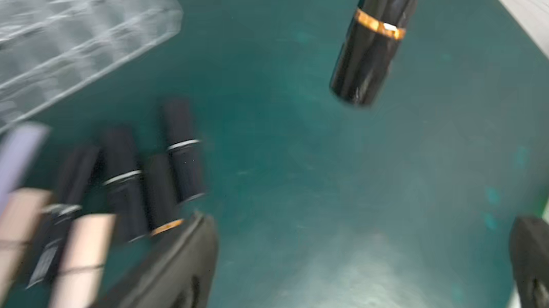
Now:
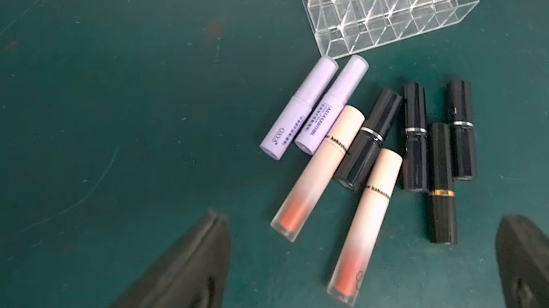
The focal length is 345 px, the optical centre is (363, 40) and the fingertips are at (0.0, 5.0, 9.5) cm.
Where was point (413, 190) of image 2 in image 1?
[133, 240]
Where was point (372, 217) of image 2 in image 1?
[69, 302]
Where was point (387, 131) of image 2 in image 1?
[84, 194]
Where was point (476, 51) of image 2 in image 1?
[198, 59]
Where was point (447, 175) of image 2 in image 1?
[169, 206]
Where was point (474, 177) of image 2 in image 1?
[206, 191]
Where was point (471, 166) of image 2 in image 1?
[198, 182]
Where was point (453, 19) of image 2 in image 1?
[166, 31]
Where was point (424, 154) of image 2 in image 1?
[136, 198]
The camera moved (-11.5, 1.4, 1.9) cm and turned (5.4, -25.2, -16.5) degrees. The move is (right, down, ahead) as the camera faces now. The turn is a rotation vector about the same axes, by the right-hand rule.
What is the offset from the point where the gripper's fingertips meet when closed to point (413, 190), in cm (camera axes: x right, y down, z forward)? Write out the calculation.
Match in image 1: (133, 240)
Lens distortion: small
Without the rotation = (133, 240) rotated by (-5.4, 25.2, 16.5) degrees = (263, 198)
Shift in x = 263 − 413 = -150 px
Pixels from centre = 263 − 363 = -100 px
Depth = (focal length × move right − pixels from centre × move ahead) ÷ shift = (345 × (-11.5) − (-100) × 1.9) ÷ (-150) = (-3967.5 − (-190)) ÷ (-150) = -3777.5 ÷ (-150) = 25.2 cm
Right of the camera ≈ 3.7 cm
Down from the camera ≈ 10.3 cm
Offset = (right, down, depth) − fingertips = (3.7, 10.3, 25.2) − (0.0, 5.0, 9.5) = (3.7, 5.3, 15.7) cm
Is that point where the fingertips would close? no
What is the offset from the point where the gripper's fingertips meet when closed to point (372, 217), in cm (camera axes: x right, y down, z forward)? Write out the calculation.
Match in image 1: (69, 302)
Lens distortion: small
Without the rotation = (69, 302) rotated by (-5.4, 25.2, 16.5) degrees = (210, 222)
Shift in x = 210 − 372 = -162 px
Pixels from centre = 210 − 363 = -153 px
Depth = (focal length × move right − pixels from centre × move ahead) ÷ shift = (345 × (-11.5) − (-153) × 1.9) ÷ (-162) = (-3967.5 − (-290.7)) ÷ (-162) = -3676.8 ÷ (-162) = 22.7 cm
Right of the camera ≈ 0.6 cm
Down from the camera ≈ 11.0 cm
Offset = (right, down, depth) − fingertips = (0.6, 11.0, 22.7) − (0.0, 5.0, 9.5) = (0.6, 6.0, 13.2) cm
Is that point where the fingertips would close? no
